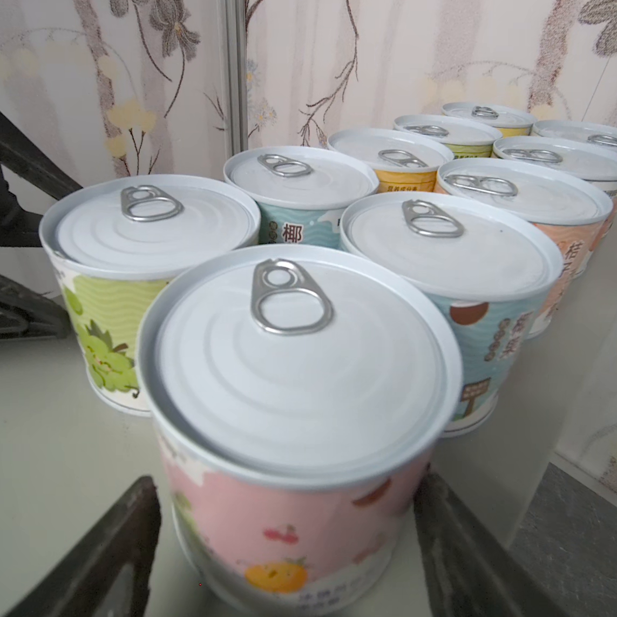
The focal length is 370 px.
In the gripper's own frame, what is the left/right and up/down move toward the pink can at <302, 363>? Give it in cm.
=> 0.5 cm right / 3.6 cm up
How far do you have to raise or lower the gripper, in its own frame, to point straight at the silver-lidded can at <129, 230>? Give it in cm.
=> 4.7 cm up
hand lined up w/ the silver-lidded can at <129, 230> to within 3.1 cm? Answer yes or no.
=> No
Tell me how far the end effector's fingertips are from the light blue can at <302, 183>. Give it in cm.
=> 12.7 cm
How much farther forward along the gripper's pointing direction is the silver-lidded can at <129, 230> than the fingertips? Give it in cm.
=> 6.3 cm
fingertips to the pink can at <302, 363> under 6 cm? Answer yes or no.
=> Yes
